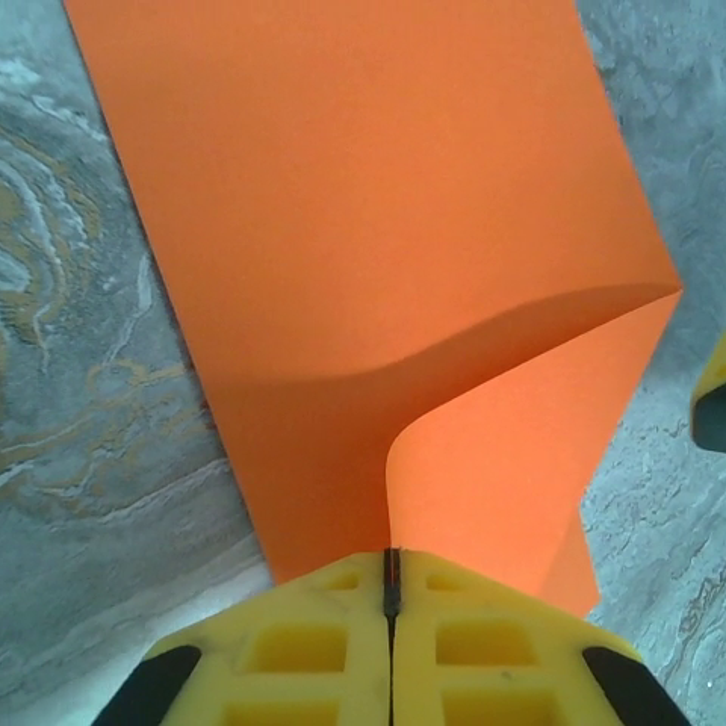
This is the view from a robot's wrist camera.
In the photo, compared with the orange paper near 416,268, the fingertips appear lower.
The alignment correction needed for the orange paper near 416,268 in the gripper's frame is 0.01m to the right and 0.04m up.
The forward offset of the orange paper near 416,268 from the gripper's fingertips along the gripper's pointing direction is 0.05m.
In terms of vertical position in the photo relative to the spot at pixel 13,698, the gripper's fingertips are further up.
